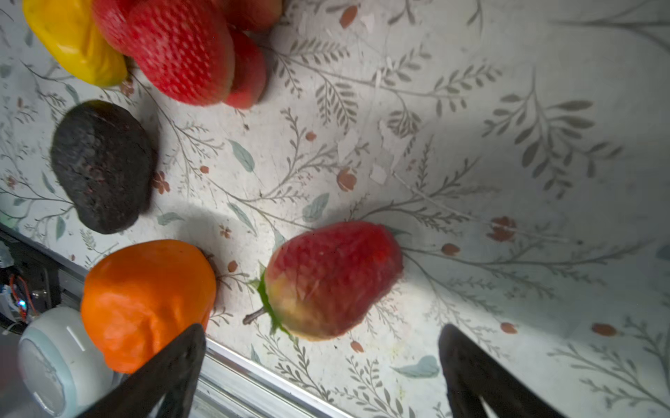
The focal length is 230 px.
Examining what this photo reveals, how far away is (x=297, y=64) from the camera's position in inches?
5.33

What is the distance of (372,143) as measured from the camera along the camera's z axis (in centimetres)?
12.9

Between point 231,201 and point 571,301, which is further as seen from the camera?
point 231,201

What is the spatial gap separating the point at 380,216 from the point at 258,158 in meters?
0.086

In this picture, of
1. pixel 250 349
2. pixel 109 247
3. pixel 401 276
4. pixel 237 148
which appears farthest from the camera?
pixel 109 247

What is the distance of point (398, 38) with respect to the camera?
116 millimetres

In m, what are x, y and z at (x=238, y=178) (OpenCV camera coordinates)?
(-0.059, -0.016, 0.163)

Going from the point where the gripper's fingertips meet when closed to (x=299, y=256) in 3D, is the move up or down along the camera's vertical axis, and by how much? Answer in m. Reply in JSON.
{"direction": "up", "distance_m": 0.028}

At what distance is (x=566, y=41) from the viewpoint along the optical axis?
0.096 m

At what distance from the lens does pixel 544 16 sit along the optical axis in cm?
9.7

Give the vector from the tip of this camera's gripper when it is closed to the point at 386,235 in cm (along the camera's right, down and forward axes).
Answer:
(3.3, -3.5, 2.8)

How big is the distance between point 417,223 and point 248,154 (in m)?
0.113

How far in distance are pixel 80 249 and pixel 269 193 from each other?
0.245 meters

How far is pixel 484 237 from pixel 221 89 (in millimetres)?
139

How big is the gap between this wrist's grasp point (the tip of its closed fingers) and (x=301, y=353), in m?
0.092

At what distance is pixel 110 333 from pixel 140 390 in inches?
3.94

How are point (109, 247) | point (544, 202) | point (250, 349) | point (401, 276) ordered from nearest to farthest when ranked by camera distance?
point (544, 202)
point (401, 276)
point (250, 349)
point (109, 247)

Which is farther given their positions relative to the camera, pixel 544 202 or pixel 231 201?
pixel 231 201

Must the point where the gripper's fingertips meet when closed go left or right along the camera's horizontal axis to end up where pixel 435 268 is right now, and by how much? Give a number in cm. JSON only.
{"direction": "right", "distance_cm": 6.2}

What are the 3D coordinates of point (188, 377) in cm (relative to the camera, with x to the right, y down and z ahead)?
(-4.8, 5.8, 8.3)

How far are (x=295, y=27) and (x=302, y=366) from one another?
20.9 cm

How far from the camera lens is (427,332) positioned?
0.446 ft

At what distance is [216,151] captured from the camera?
16.5 centimetres

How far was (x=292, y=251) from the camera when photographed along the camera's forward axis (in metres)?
0.109

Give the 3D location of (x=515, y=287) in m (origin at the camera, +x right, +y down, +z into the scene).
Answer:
(0.096, 0.039, 0.117)

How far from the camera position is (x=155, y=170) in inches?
7.46

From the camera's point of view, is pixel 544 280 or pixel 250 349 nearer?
pixel 544 280
